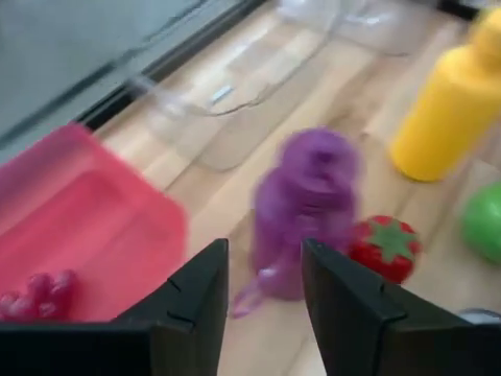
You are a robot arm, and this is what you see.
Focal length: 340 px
Query: If the gripper were lined up over the purple bottle at pixel (x=304, y=198) but meant to reach the small red tomato at pixel (x=385, y=247), which way should it shift in the image, left or right?
Result: right
Query: Would the small red tomato at pixel (x=385, y=247) take up more of the picture if it were relocated to the purple bottle at pixel (x=304, y=198)'s position?
Result: yes
Query: Towing the small red tomato at pixel (x=385, y=247) and the purple bottle at pixel (x=304, y=198) away from the lens together, is the purple bottle at pixel (x=304, y=198) the trailing one?
Result: yes
Query: Keeping the small red tomato at pixel (x=385, y=247) visible while masking the purple bottle at pixel (x=304, y=198), from which side of the image should a card slide in: left or right?
Result: left
Query: With x increasing rightward, is the step dx from the image centre to the pink tray at pixel (x=63, y=210) positive?
Result: no
